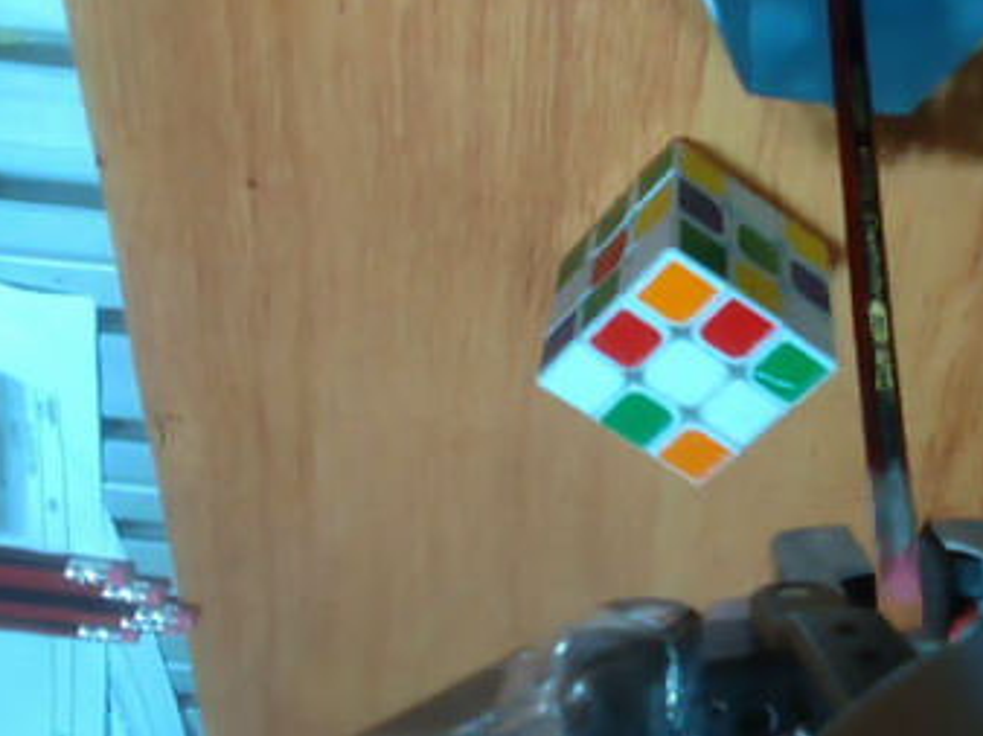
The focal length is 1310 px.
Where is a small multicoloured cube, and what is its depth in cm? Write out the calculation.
Location: (684, 359)
Opposite edges: (614, 428), (775, 211)
Apparent span = √((775 − 614)² + (428 − 211)²) = 270 px
Real span ≈ 7.3 cm
Distance = focal length × real span ÷ apparent span = 1310 × 7.3 ÷ 270 = 35.4 cm
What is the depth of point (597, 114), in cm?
35.0
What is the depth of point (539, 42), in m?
0.339
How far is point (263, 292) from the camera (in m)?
0.390
